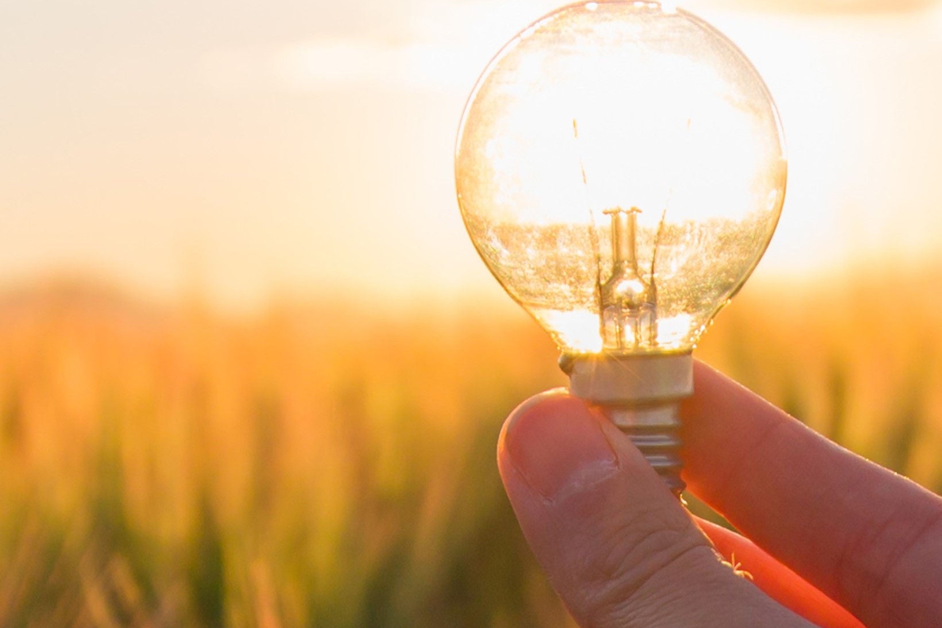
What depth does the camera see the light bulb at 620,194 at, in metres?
0.255 metres.
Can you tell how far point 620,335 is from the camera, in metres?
0.259 metres.
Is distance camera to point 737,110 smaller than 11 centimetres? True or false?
False.
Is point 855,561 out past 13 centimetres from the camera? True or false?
True.
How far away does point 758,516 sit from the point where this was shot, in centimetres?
29.3 centimetres.
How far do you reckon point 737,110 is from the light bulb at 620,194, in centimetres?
2.0 centimetres.
